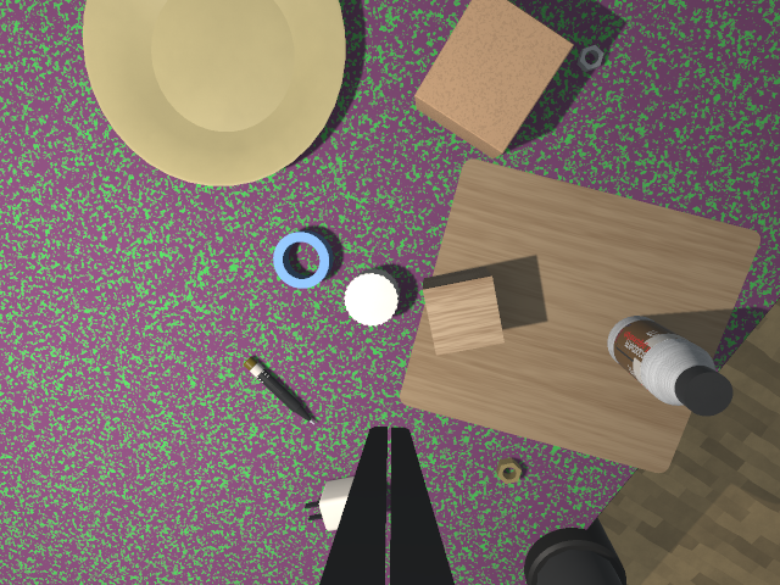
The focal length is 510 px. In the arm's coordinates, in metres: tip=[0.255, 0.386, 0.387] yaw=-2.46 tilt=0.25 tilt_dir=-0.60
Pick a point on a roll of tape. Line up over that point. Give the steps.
Roll of tape: pixel (285, 266)
Spot straight below the gripper: (417, 267)
Offset right in the image: about -0.113 m
Offset up in the image: about 0.000 m
Image right, in the arm's axes = (cos(yaw), sin(yaw)) = (cos(-2.46), sin(-2.46)) = (-0.777, -0.630)
Image up, in the arm's axes = (-sin(yaw), cos(yaw)) = (0.630, -0.777)
Move = offset right * image right + offset up * image up = -0.113 * (-0.777, -0.630) + 0.000 * (0.630, -0.777) = (0.088, 0.071) m
Goal = tip + move = (0.255, 0.386) + (0.088, 0.071) = (0.343, 0.457) m
Length of the move = sqrt(0.088^2 + 0.071^2) = 0.113 m
Lined up before the move (within 0.02 m)? 0.113 >= 0.02, so no
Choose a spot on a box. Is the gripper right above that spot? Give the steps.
Box: pixel (491, 73)
Spot straight below the gripper: (417, 267)
Offset right in the image: about 0.049 m
Offset up in the image: about 0.147 m
Image right, in the arm's axes = (cos(yaw), sin(yaw)) = (cos(-2.46), sin(-2.46)) = (-0.777, -0.630)
Image up, in the arm's axes = (-sin(yaw), cos(yaw)) = (0.630, -0.777)
Move = offset right * image right + offset up * image up = 0.049 * (-0.777, -0.630) + 0.147 * (0.630, -0.777) = (0.055, -0.145) m
Goal = tip + move = (0.255, 0.386) + (0.055, -0.145) = (0.310, 0.241) m
Length of the move = sqrt(0.055^2 + (-0.145)^2) = 0.155 m
Lined up (within 0.02 m)? 0.155 >= 0.02, so no
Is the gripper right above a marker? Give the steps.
Marker: pixel (277, 388)
Spot straight below the gripper: (417, 267)
Offset right in the image: about -0.124 m
Offset up in the image: about -0.113 m
Image right, in the arm's axes = (cos(yaw), sin(yaw)) = (cos(-2.46), sin(-2.46)) = (-0.777, -0.630)
Image up, in the arm's axes = (-sin(yaw), cos(yaw)) = (0.630, -0.777)
Move = offset right * image right + offset up * image up = -0.124 * (-0.777, -0.630) + (-0.113) * (0.630, -0.777) = (0.025, 0.166) m
Goal = tip + move = (0.255, 0.386) + (0.025, 0.166) = (0.280, 0.552) m
Length of the move = sqrt(0.025^2 + 0.166^2) = 0.168 m
Lined up (within 0.02 m)? 0.168 >= 0.02, so no
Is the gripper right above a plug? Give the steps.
Plug: pixel (332, 502)
Spot straight below the gripper: (417, 267)
Offset right in the image: about -0.069 m
Offset up in the image: about -0.207 m
Image right, in the arm's axes = (cos(yaw), sin(yaw)) = (cos(-2.46), sin(-2.46)) = (-0.777, -0.630)
Image up, in the arm's axes = (-sin(yaw), cos(yaw)) = (0.630, -0.777)
Move = offset right * image right + offset up * image up = -0.069 * (-0.777, -0.630) + (-0.207) * (0.630, -0.777) = (-0.077, 0.204) m
Goal = tip + move = (0.255, 0.386) + (-0.077, 0.204) = (0.178, 0.590) m
Length of the move = sqrt((-0.077)^2 + 0.204^2) = 0.218 m
Lined up (within 0.02 m)? 0.218 >= 0.02, so no
